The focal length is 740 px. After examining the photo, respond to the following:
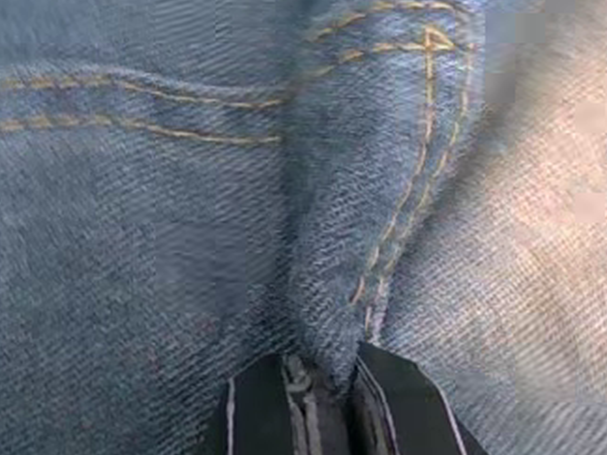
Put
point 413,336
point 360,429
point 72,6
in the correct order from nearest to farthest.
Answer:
point 360,429
point 413,336
point 72,6

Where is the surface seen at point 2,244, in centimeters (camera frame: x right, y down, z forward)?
(-4.2, 0.2, 10.1)

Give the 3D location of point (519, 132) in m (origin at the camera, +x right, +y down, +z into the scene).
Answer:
(0.031, -0.014, 0.109)

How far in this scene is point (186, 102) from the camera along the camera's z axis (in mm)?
119

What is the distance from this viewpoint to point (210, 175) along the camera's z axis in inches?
4.29

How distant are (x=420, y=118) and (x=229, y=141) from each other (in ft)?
0.097

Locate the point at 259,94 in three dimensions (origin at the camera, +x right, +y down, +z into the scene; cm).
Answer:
(-0.7, -2.0, 11.4)

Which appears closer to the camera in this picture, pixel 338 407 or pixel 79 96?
pixel 338 407

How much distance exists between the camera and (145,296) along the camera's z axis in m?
0.098

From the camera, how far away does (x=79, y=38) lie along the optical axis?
0.123m

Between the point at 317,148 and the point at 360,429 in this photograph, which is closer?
the point at 360,429

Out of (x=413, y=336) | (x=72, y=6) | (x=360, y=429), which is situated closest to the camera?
(x=360, y=429)

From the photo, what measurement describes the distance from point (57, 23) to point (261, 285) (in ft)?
0.194

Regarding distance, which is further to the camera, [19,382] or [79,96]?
[79,96]

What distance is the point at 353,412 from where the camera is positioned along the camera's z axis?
78mm

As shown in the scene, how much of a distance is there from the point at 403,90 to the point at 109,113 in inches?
1.90

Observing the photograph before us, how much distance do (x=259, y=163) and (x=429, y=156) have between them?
0.080 feet

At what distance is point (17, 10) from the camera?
0.392 ft

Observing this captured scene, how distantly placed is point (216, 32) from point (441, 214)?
2.06 inches

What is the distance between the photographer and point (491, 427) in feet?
0.308

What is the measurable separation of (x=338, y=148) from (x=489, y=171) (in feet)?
0.075

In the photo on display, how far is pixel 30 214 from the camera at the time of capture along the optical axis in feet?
0.340

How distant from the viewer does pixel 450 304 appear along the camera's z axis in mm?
102
